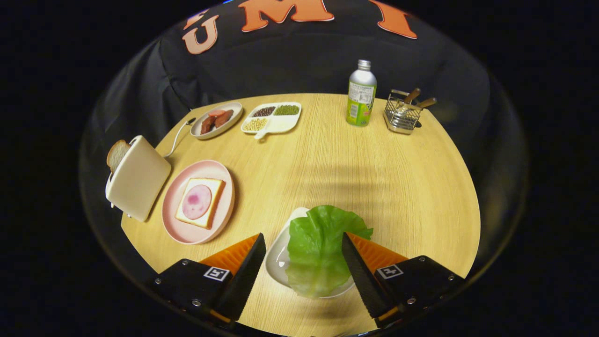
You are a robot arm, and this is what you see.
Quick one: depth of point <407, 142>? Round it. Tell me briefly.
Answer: Around 30 cm.
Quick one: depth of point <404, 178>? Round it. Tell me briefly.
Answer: Around 26 cm.
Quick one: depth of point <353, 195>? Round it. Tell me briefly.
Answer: Around 25 cm.
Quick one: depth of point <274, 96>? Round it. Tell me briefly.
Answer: Around 52 cm.
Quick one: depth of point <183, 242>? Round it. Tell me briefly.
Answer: Around 19 cm.
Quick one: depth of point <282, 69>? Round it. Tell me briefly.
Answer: Around 49 cm.
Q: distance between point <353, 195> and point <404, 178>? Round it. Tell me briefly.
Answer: Straight line: 12 cm.
